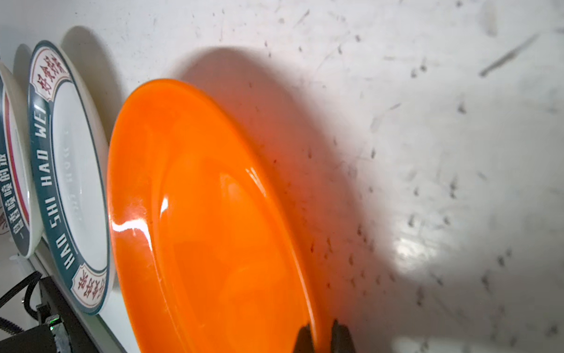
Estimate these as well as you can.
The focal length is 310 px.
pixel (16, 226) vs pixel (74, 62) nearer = pixel (74, 62)
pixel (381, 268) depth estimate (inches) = 3.4
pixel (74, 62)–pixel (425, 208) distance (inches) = 10.6
